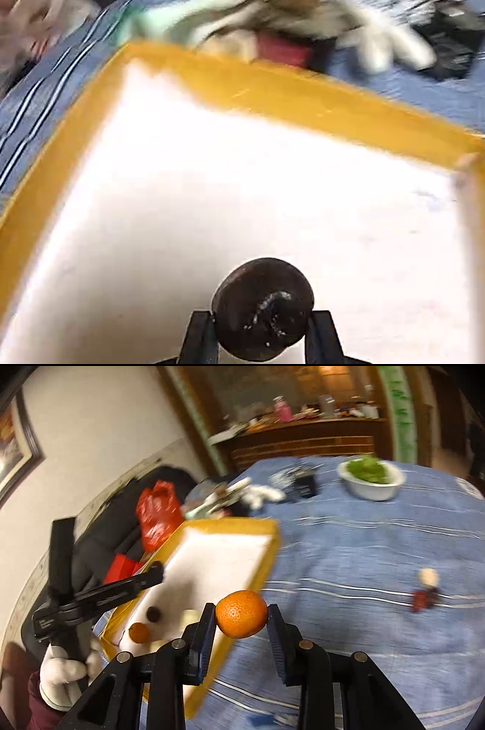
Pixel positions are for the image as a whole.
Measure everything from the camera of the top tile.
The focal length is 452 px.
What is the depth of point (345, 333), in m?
0.20
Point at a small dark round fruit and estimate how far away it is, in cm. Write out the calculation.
Position in the image: (261, 310)
Endpoints: (233, 270), (287, 348)
Size in pixels = √((287 - 233)² + (348 - 270)²) = 95 px
Real size ≈ 2.5 cm
Depth = focal length × real size / size in pixels = 452 × 2.5 / 95 = 11.9 cm
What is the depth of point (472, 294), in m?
0.23
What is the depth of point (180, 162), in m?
0.25
